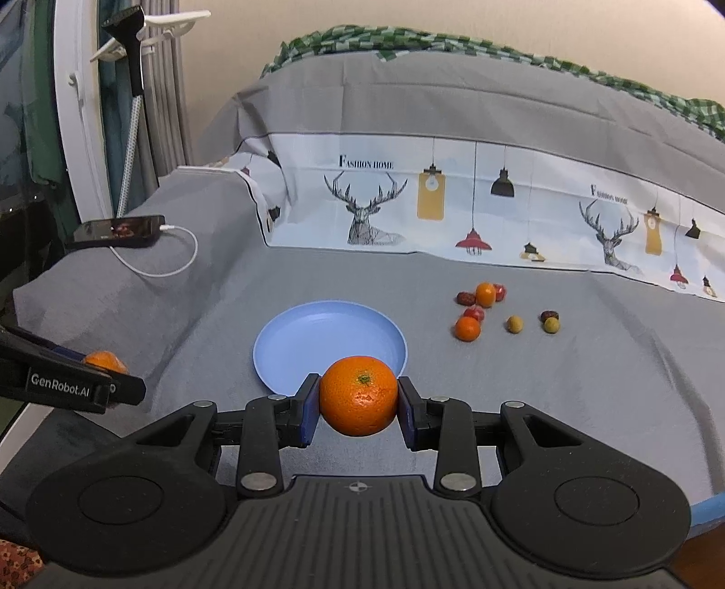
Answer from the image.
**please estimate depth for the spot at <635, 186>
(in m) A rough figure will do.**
0.60 m

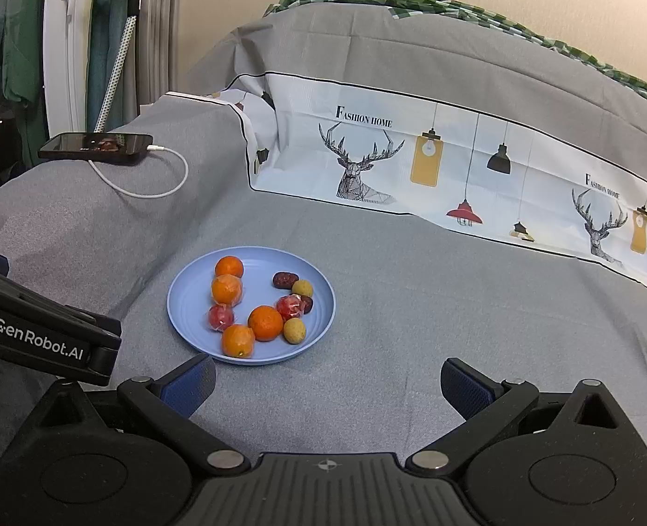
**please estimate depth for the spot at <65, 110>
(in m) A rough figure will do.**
0.82 m

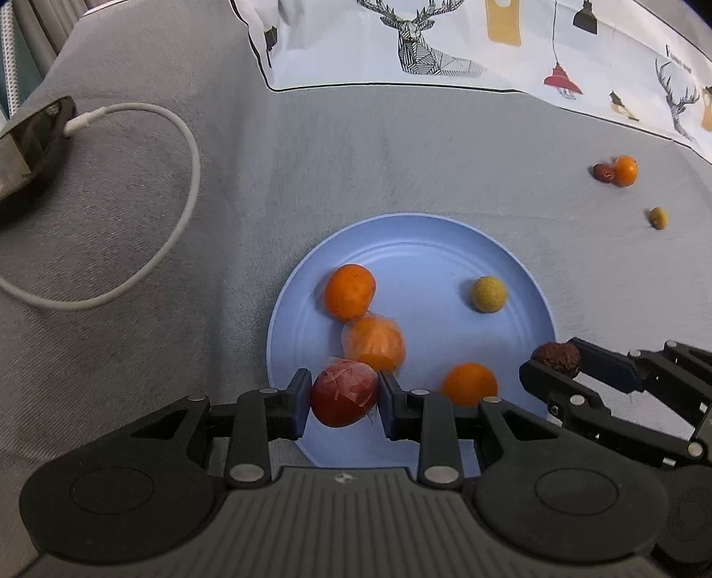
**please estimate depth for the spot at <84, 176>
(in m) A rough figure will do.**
0.11 m

